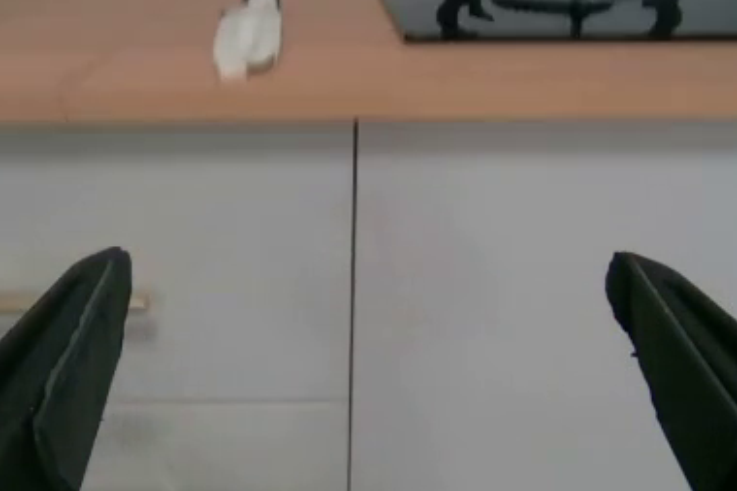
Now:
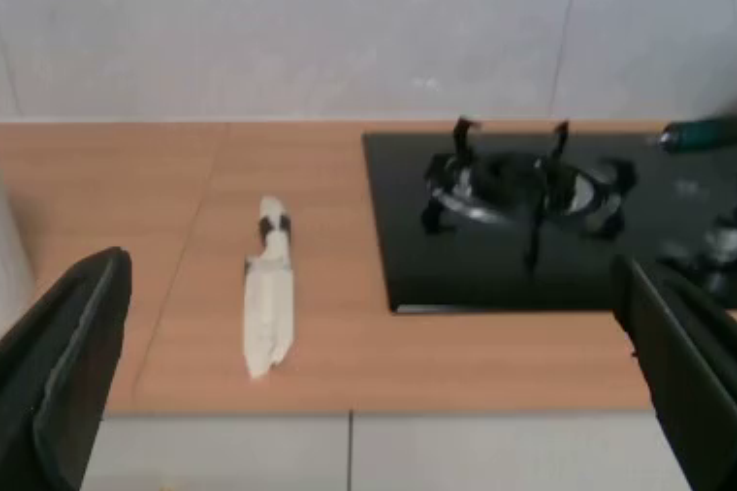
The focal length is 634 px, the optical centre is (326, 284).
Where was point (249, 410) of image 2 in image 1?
[219, 115]
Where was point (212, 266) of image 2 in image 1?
[181, 25]
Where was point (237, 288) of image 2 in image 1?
[210, 27]
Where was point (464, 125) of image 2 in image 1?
out of view
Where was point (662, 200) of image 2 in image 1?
out of view
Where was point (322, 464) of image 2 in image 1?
[321, 228]
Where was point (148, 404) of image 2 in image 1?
[82, 105]
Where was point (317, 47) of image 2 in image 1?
out of view
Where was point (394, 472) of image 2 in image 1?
[415, 244]
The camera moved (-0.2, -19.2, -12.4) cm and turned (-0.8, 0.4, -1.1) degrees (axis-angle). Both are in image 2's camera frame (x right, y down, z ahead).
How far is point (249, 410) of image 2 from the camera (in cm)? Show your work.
Same point in image 1: (219, 115)
Lens distortion: small
With the camera's turn undone = (219, 115) rotated by (0.8, -0.4, 1.1) degrees = (217, 103)
Parallax in y = 103 − 410 = -307 px
Pixels from centre = 103 − 284 = -181 px
Depth = (focal length × move down − pixels from centre × move ahead) ÷ parallax = (634 × (-19.2) − (-181) × (-12.4)) ÷ (-307) = (-12172.8 − 2244.4) ÷ (-307) = -14417.2 ÷ (-307) = 47.0 cm
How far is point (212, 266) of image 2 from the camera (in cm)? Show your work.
Same point in image 1: (181, 25)
Lens distortion: small
With the camera's turn undone = (181, 25) rotated by (0.8, -0.4, 1.1) degrees = (181, 11)
Parallax in y = 11 − 266 = -255 px
Pixels from centre = 11 − 284 = -273 px
Depth = (focal length × move down − pixels from centre × move ahead) ÷ parallax = (634 × (-19.2) − (-273) × (-12.4)) ÷ (-255) = (-12172.8 − 3385.2) ÷ (-255) = -15558 ÷ (-255) = 61.0 cm
